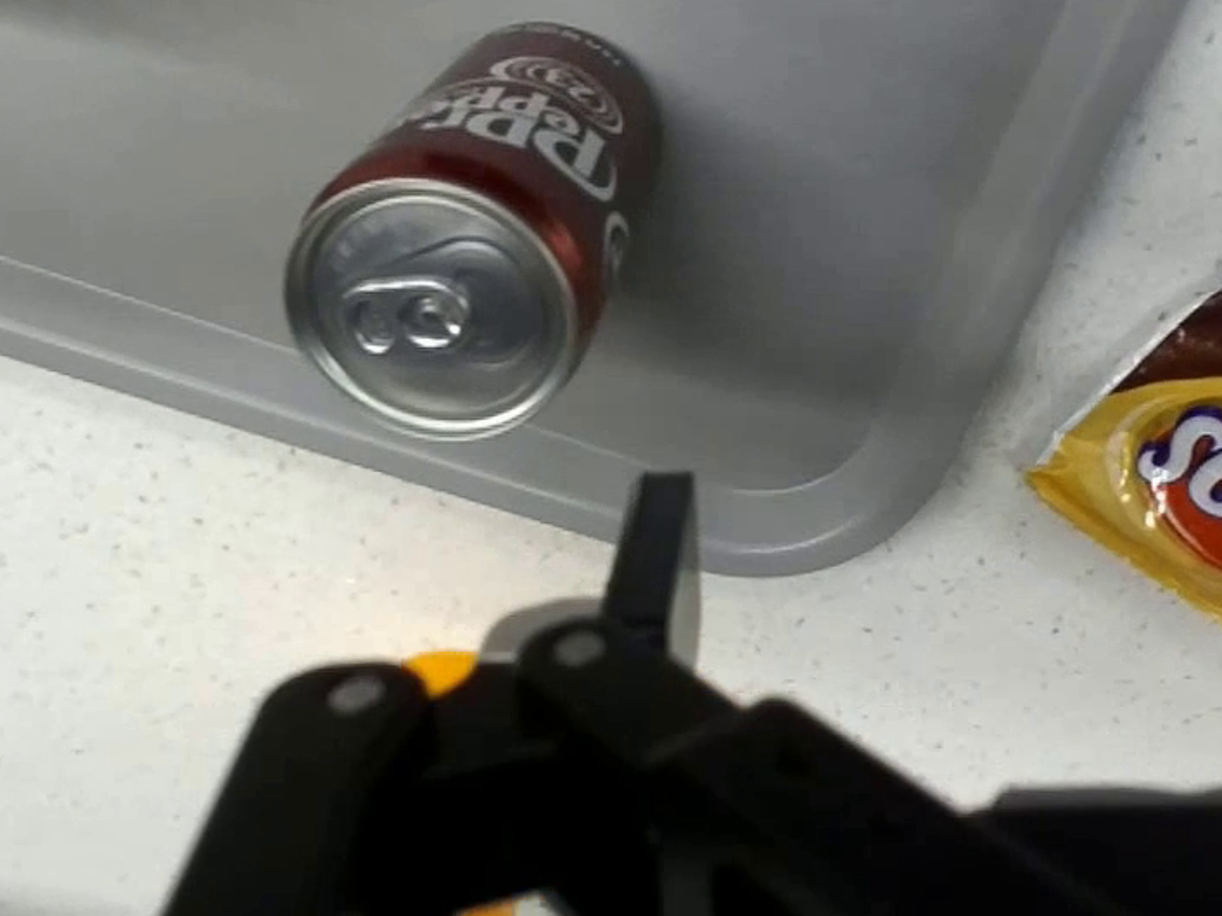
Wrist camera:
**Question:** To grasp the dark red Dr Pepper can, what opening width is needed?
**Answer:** around 5.4cm

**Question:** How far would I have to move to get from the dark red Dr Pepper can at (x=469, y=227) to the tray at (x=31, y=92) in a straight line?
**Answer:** around 17.7cm

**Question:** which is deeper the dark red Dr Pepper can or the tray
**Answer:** the tray

